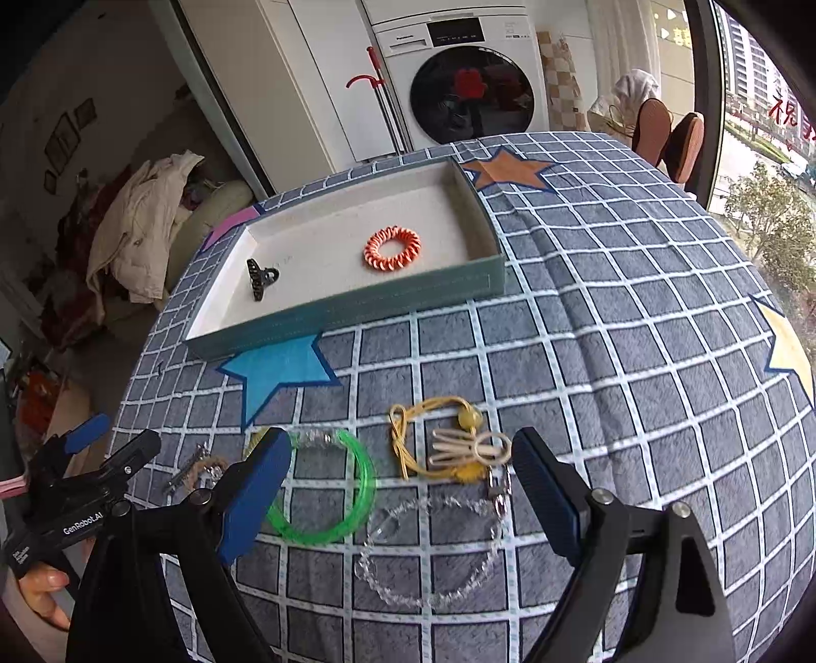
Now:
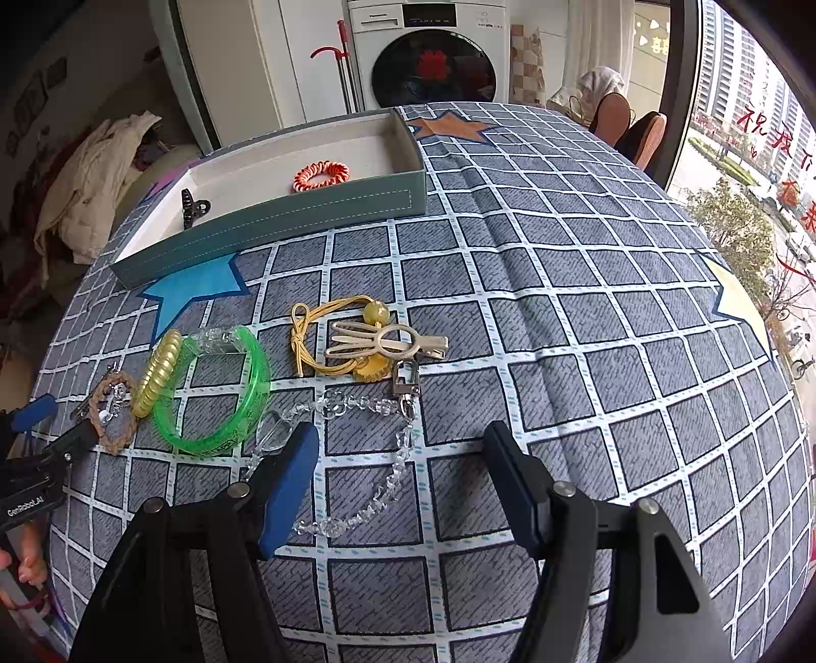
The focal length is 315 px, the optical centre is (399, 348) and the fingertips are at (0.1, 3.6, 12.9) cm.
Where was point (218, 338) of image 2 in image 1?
[320, 438]
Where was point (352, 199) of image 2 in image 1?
[434, 286]
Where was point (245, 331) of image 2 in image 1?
[347, 435]
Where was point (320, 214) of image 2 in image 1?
[402, 301]
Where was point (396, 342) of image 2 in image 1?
[490, 447]
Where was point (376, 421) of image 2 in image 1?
[473, 517]
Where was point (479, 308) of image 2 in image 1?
[560, 406]
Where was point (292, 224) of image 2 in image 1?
[374, 310]
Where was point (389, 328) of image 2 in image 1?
[484, 435]
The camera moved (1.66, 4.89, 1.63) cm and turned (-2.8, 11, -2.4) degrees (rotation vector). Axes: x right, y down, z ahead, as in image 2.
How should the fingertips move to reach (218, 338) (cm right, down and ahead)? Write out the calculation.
In image 1: (320, 438)
Lens distortion: too large to triangulate
Depth ≈ 15.3 cm
Right of the camera ≈ -10.0 cm
Down from the camera ≈ -0.6 cm
From the fingertips = (right, down, depth) − fingertips = (-10.0, -0.6, 15.3) − (0.1, 3.6, 12.9) = (-10.1, -4.2, 2.4) cm
Between the fingers? no
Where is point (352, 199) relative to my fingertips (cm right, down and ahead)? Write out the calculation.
In image 1: (434, 286)
Lens distortion: too large to triangulate
Depth ≈ 19.5 cm
Right of the camera ≈ -3.2 cm
Down from the camera ≈ -10.2 cm
From the fingertips = (right, down, depth) − fingertips = (-3.2, -10.2, 19.5) − (0.1, 3.6, 12.9) = (-3.3, -13.8, 6.6) cm
Between the fingers? no
